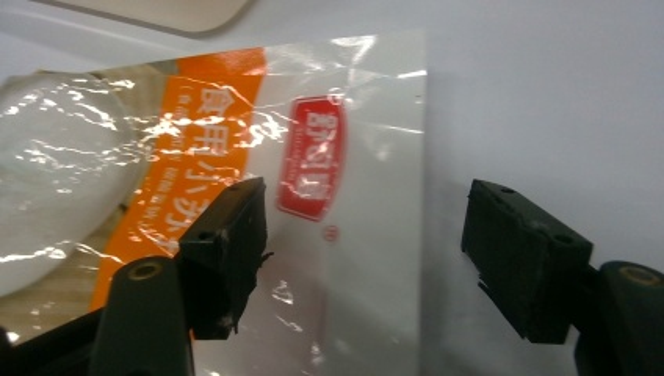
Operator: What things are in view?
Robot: A shiny printed packet, black gripper jaws, and part of a beige object
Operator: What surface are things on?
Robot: A plain, light-coloured surface
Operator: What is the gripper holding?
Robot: Nothing; its jaws are open
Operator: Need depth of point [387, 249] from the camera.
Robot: 10.0 cm
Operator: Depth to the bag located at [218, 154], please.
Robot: 11.9 cm
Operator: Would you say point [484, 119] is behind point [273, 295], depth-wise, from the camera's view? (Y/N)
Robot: Y
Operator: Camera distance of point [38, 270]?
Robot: 11.5 cm
